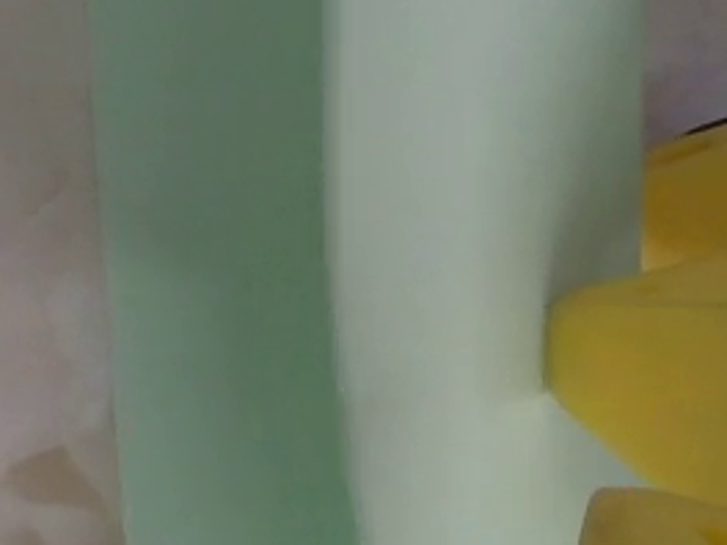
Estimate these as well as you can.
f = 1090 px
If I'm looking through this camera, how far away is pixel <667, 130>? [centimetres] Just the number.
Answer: 23.0
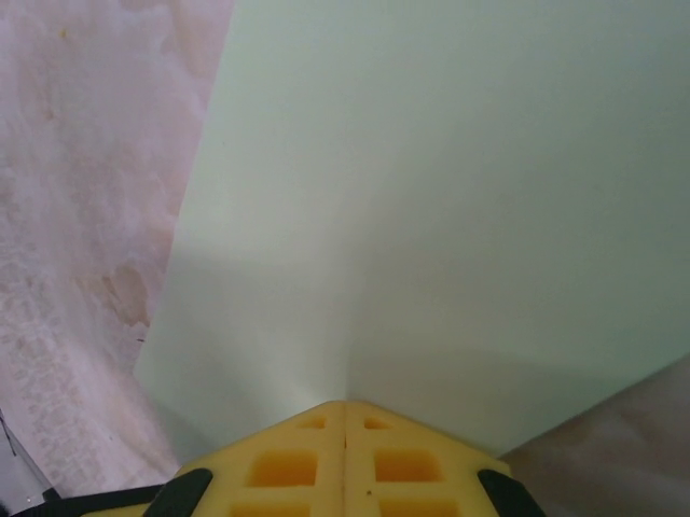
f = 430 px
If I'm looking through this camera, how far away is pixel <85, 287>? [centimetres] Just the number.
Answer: 18.9
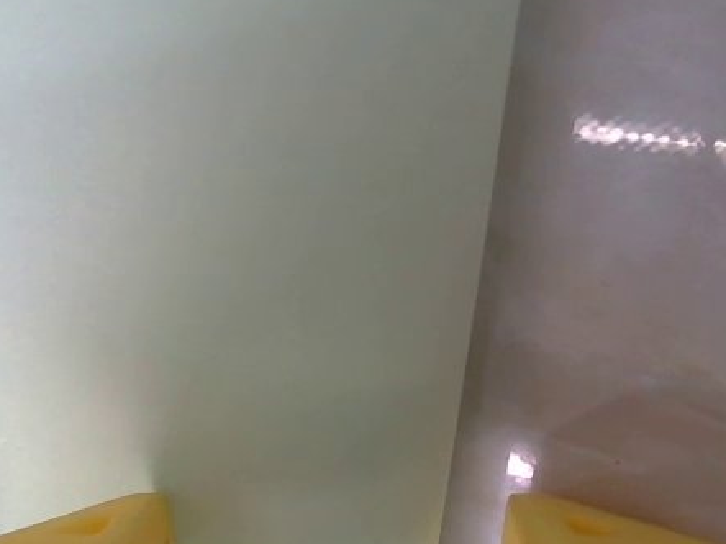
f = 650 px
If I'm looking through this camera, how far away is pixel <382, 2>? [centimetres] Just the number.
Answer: 8.1
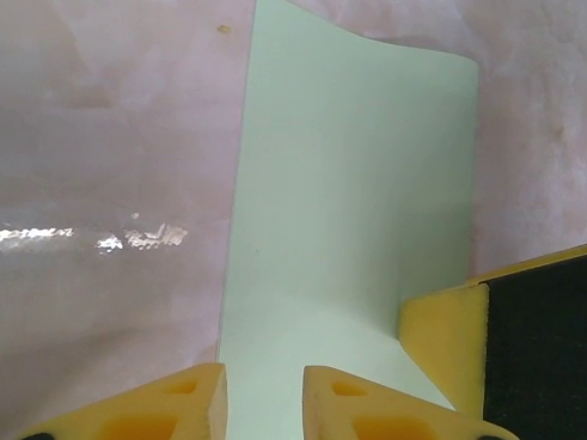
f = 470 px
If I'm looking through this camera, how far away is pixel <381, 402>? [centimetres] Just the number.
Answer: 7.5
